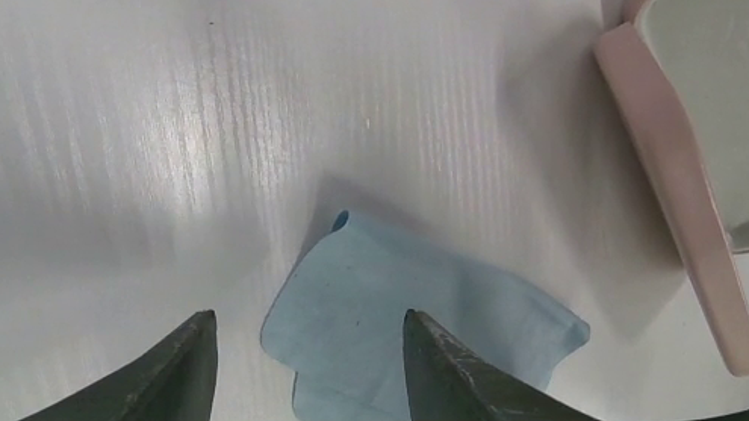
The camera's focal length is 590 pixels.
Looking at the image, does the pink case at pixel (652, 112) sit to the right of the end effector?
Yes.

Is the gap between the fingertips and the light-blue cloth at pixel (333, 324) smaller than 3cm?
No.

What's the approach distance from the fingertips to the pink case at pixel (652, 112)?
Roughly 2.9in ahead of the tips.

